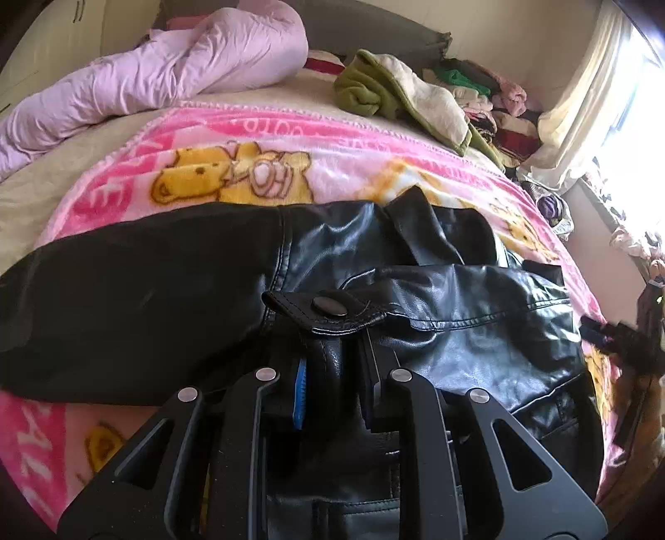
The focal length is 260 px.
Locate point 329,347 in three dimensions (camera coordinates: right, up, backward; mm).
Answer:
(-1, -33, -97)

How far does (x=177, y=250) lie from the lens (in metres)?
0.17

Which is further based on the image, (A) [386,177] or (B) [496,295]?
(A) [386,177]

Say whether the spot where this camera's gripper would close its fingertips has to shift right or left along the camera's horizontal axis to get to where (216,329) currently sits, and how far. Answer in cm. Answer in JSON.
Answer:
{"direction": "left", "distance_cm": 6.9}

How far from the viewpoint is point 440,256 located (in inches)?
9.92

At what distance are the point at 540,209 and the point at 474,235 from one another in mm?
1398

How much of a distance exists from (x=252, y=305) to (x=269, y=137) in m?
0.32

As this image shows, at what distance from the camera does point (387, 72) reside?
1.984 feet

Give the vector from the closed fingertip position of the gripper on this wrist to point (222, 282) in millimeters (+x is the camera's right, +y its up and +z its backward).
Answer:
(-73, 23, -31)

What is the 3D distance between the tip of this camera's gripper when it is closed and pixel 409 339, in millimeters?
46

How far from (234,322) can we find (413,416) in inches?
4.79

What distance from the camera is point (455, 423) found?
0.06 m

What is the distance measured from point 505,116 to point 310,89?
1.31 metres

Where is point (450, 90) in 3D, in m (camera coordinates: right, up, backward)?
(0.733, 1.074, -1.184)

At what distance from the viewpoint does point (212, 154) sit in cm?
30.1

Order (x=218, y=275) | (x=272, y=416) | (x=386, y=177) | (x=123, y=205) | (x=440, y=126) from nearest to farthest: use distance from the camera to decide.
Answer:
1. (x=272, y=416)
2. (x=218, y=275)
3. (x=123, y=205)
4. (x=386, y=177)
5. (x=440, y=126)

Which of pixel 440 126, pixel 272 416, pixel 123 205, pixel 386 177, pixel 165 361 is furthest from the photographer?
pixel 440 126

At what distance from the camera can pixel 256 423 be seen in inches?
2.14

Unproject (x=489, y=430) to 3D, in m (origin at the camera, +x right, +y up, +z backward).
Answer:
(0.041, -0.043, -0.047)

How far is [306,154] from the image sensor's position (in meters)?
0.36

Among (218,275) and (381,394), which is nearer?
(381,394)

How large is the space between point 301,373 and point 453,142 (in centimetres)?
84.9

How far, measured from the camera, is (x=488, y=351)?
0.535 ft

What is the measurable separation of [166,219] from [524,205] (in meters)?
0.82

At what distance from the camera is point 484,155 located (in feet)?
2.75

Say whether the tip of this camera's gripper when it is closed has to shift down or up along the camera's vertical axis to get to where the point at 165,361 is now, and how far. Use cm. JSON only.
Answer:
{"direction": "down", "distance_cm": 2.0}

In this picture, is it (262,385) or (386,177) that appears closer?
(262,385)
